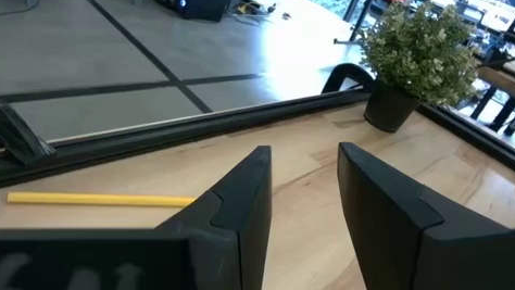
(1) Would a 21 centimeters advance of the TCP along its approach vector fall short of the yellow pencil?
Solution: No.
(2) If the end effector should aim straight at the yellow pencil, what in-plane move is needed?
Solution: It needs 17.7 centimeters to the left and 10.2 centimeters down.
